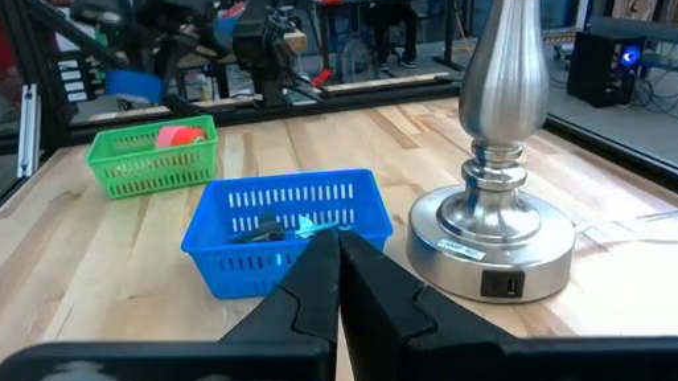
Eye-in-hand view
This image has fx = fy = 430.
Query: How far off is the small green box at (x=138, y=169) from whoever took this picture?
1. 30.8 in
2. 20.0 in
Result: 2.
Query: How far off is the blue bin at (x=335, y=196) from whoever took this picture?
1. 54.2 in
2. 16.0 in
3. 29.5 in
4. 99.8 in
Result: 2.
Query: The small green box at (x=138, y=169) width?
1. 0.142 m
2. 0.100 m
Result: 1.
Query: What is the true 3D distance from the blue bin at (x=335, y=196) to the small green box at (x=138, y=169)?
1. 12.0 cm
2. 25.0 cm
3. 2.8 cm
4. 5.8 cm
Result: 2.
